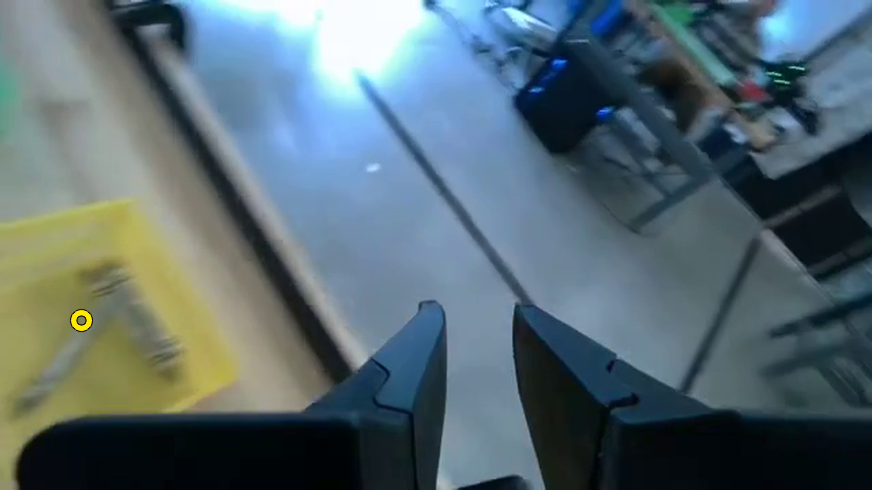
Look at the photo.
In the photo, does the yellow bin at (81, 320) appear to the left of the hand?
yes
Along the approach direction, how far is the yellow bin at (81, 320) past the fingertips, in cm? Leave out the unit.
16.6
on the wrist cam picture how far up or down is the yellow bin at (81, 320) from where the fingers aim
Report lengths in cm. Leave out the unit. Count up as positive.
-9.8
